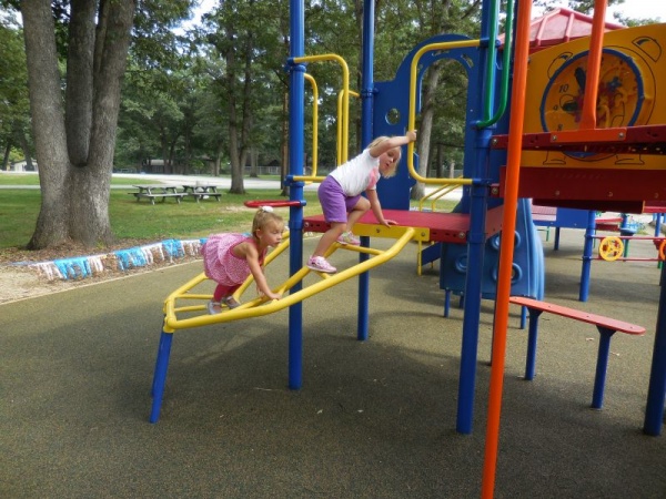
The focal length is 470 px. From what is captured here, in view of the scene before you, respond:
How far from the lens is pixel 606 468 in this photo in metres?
2.42

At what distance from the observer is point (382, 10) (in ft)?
56.7

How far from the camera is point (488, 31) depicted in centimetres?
265

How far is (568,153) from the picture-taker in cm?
228

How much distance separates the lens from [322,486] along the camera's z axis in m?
2.23

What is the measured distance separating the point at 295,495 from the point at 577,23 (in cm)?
648

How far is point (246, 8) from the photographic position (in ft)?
55.4

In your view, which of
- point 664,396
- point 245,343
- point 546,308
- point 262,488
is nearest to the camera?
point 262,488

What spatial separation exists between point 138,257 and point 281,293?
4.87 m

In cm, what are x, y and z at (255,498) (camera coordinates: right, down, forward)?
(-35, 113, 214)

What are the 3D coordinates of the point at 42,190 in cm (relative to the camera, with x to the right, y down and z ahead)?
(-436, -89, 709)

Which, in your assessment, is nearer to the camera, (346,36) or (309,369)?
(309,369)

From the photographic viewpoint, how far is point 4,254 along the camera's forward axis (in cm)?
696

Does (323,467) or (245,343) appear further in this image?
(245,343)

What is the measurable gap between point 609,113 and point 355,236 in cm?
212

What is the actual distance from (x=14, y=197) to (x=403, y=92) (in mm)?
15801

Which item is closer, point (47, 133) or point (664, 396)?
point (664, 396)

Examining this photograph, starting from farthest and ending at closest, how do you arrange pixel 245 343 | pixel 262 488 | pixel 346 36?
pixel 346 36 > pixel 245 343 > pixel 262 488

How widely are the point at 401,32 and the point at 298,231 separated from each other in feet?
57.8

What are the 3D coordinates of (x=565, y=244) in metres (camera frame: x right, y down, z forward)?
(5.37, -0.12, 10.91)

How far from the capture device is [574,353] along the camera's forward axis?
409 centimetres

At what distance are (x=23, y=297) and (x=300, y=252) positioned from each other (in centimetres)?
376

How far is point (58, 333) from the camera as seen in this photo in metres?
4.20
